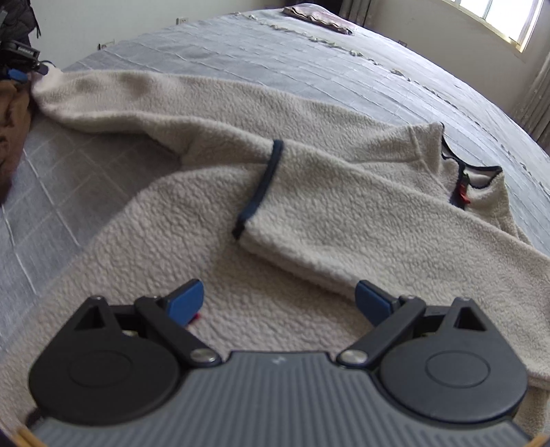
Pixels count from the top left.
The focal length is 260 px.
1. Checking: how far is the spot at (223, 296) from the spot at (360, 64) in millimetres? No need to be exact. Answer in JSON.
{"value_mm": 642}
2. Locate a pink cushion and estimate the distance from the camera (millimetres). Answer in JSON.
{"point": null, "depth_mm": null}
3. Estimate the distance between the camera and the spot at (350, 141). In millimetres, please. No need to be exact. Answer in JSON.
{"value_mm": 295}
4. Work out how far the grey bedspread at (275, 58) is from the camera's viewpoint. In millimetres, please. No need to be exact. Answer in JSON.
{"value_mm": 459}
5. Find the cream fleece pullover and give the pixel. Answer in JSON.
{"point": [309, 192]}
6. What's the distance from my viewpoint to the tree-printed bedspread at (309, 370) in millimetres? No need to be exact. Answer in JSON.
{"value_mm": null}
